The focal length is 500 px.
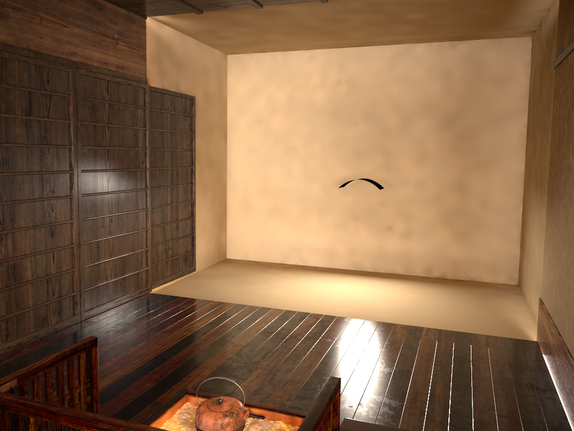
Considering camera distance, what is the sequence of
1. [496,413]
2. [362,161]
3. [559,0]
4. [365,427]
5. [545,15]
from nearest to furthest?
[365,427]
[496,413]
[559,0]
[545,15]
[362,161]

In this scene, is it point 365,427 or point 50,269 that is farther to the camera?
point 50,269

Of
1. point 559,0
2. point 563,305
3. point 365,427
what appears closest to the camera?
point 365,427

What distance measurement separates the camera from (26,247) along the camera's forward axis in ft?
11.4

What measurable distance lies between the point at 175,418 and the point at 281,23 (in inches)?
154

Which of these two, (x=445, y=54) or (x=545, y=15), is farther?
(x=445, y=54)

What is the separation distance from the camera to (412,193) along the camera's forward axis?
572 centimetres

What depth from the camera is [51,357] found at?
207 cm

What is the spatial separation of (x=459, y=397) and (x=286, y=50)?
4.46m

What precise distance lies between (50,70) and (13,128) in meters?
0.55

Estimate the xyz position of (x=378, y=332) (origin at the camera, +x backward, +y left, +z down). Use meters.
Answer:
(-3.85, -0.70, 1.02)

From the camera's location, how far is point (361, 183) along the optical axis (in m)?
5.91

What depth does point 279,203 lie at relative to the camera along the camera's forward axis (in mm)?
6280

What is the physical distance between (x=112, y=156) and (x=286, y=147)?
244 cm

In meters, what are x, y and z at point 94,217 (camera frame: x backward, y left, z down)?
(-4.08, 1.58, 0.13)

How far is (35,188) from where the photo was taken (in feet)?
11.6

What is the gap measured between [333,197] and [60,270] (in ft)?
10.7

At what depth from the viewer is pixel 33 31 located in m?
3.43

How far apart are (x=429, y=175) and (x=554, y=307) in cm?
264

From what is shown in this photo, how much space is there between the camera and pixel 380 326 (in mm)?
3971

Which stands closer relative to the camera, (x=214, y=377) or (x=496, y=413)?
(x=214, y=377)

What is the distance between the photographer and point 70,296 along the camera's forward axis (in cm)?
390

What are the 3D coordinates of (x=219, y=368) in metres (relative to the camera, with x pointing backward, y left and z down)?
(-3.15, 0.43, 1.06)
